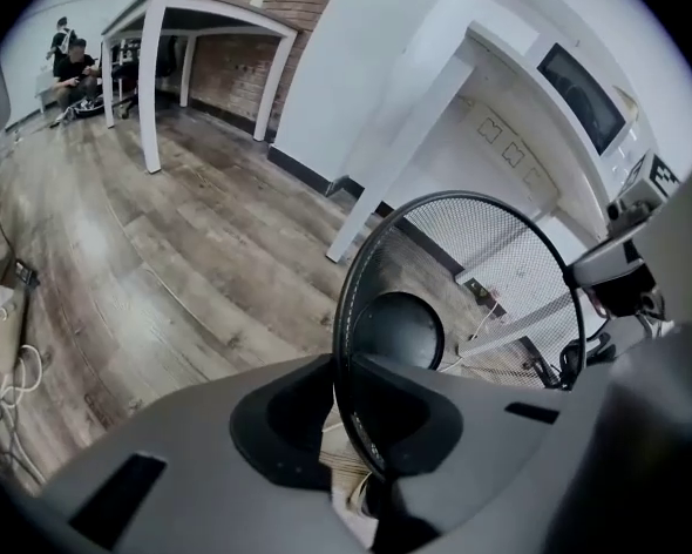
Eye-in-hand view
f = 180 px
how much behind the point at [196, 261] is the point at [407, 191]
Round it. 46 cm
So how far away from us is the point at [299, 187] in this picture? Round it. 83 cm
whats closer to the camera the point at [198, 281] or the point at [258, 232] the point at [198, 281]
Depth of the point at [189, 279] from the viewer? Round it. 39 cm
How far are the point at [189, 279] and the point at [198, 281] from each other? Round it. 3 cm
Find the distance between the point at [239, 318] and the camera. Round it. 42 cm
Judging from the image, how far is the point at [239, 318] from the point at [258, 232]? Round it. 32 cm
What is the true 3D distance from the point at [299, 187] to the point at [407, 191]? Round it. 58 cm
